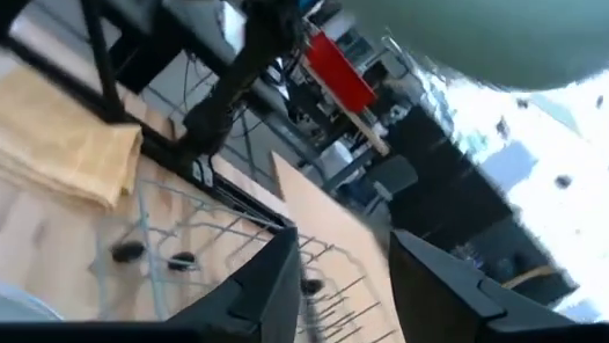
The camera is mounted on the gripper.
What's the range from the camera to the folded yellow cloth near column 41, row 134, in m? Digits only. 0.541
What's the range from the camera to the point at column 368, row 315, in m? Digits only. 1.137
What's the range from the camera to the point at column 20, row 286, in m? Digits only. 0.403
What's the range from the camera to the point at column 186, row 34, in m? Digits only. 0.966
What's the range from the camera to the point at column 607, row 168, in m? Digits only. 3.882
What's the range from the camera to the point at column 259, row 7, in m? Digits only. 0.553
